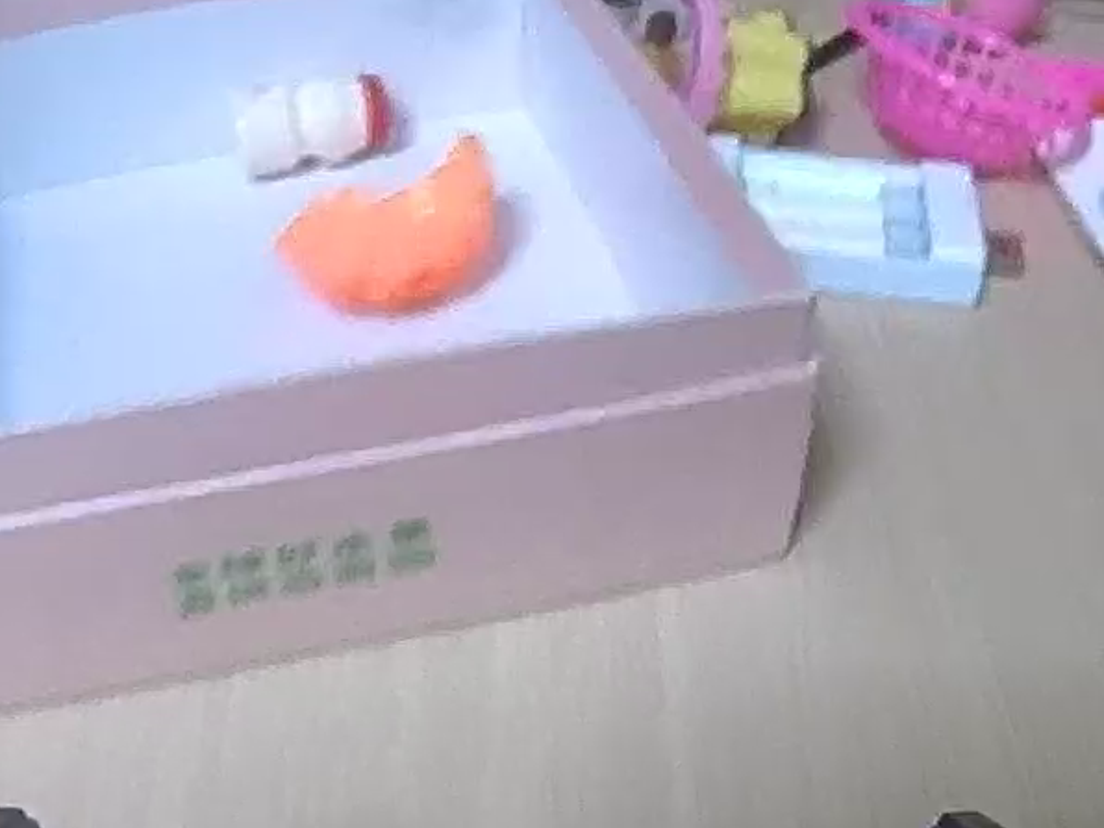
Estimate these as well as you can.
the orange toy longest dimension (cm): 5
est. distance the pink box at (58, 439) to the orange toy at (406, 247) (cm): 13
